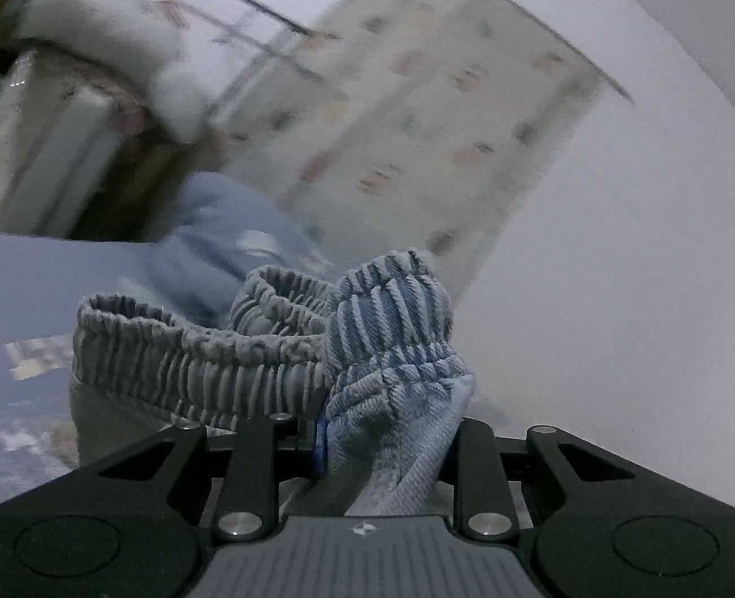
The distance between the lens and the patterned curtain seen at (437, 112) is 1.50 metres.
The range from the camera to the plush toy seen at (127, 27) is 0.87 metres.
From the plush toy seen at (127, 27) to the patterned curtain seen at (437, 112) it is 1.15 metres.
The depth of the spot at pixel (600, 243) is 1.50 metres.
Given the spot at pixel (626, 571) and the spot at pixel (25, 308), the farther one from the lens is the spot at pixel (25, 308).
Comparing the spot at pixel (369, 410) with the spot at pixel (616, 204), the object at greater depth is the spot at pixel (616, 204).
